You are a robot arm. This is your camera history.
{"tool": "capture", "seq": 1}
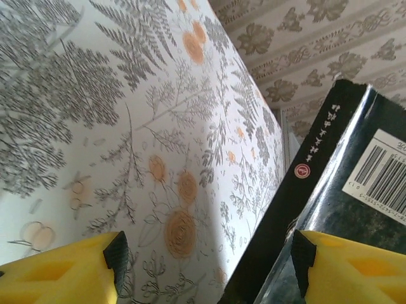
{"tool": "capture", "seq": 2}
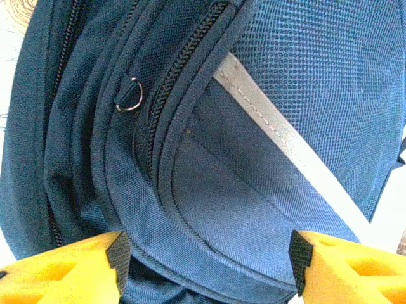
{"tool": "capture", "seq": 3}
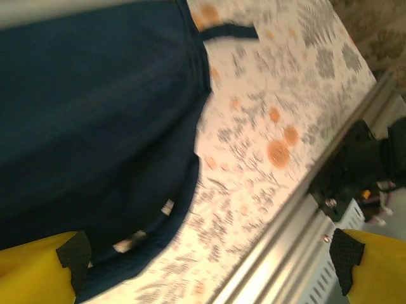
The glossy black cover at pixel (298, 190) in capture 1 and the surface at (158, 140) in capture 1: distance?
roughly 135 mm
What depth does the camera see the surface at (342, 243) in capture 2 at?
roughly 77 mm
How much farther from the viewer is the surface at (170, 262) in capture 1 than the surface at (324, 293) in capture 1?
roughly 112 mm
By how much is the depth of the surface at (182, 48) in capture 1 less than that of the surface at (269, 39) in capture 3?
103 mm
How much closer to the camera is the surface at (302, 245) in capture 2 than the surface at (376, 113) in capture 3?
402 mm
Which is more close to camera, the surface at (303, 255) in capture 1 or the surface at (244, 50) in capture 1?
the surface at (303, 255) in capture 1
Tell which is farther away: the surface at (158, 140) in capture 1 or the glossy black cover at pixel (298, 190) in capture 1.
the surface at (158, 140) in capture 1
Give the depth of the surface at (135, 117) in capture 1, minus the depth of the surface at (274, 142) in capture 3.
-147 mm
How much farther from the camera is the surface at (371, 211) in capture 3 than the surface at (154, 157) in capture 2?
304 mm
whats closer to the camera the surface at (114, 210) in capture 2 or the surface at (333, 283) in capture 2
the surface at (333, 283) in capture 2
